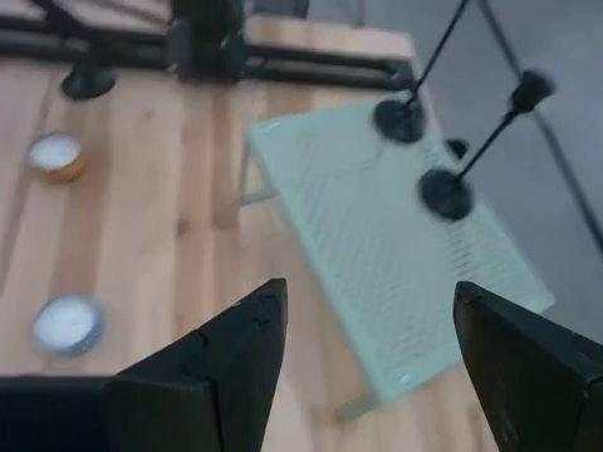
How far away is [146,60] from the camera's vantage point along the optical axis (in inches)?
26.39

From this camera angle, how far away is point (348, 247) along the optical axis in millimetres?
409

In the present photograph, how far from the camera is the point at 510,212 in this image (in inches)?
71.41

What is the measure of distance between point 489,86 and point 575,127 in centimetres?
56.2

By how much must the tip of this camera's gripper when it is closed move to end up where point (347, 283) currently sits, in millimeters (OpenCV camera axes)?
(25, 36, 282)

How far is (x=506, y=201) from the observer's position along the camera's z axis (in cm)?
184.4

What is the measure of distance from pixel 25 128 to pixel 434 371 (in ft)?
1.993

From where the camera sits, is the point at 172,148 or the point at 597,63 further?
the point at 597,63

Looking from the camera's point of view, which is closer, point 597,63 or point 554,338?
point 554,338

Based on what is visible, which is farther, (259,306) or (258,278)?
(258,278)

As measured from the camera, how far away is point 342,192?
17.36 inches

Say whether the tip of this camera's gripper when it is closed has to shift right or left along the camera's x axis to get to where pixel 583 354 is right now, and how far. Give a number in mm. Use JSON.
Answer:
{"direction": "right", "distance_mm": 27}

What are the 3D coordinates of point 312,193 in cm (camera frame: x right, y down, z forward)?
(1.2, -3.4, 43.2)

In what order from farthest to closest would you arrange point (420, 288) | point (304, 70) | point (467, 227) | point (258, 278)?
point (304, 70) → point (258, 278) → point (467, 227) → point (420, 288)

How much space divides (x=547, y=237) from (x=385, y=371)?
70.14 inches

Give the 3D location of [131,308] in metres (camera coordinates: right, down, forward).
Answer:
(-0.199, 0.097, 0.494)

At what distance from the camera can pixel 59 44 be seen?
2.152ft

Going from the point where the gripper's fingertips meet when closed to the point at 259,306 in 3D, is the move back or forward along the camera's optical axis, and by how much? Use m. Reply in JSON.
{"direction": "back", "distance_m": 0.021}

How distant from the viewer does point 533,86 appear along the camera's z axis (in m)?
0.318

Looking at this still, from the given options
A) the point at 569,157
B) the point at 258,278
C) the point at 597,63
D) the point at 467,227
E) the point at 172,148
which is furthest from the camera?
the point at 597,63

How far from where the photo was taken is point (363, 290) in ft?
1.278

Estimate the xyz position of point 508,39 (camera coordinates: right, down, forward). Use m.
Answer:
(1.327, -1.199, 2.506)

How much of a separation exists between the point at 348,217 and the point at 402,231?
6.1cm

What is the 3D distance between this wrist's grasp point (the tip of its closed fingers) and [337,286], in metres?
0.282

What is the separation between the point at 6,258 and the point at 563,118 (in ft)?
8.608

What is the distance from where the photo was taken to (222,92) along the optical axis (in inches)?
27.00

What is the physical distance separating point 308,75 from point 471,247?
446mm
